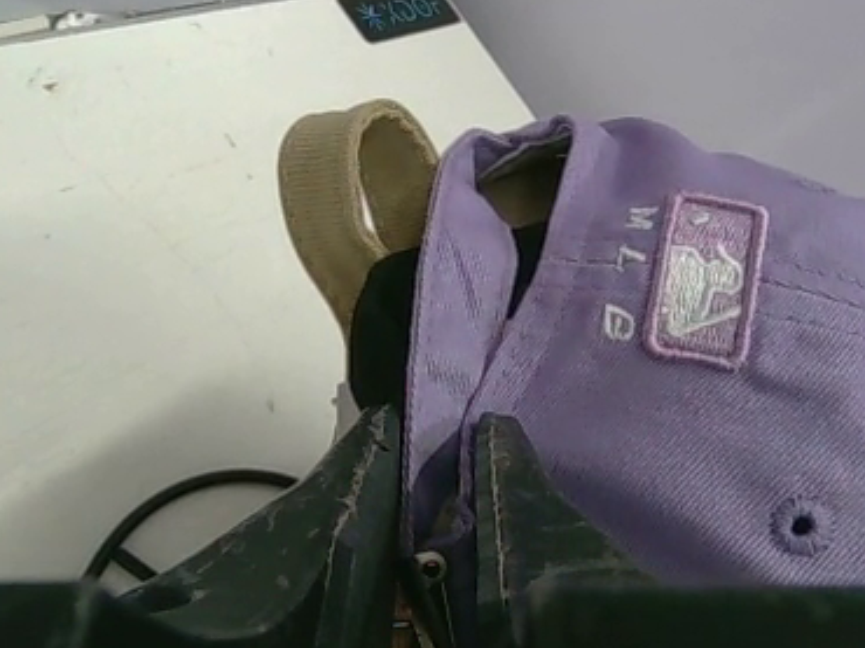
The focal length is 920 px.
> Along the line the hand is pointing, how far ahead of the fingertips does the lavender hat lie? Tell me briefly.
8 mm or so.
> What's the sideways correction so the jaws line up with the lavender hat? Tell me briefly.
49 mm right, more or less.
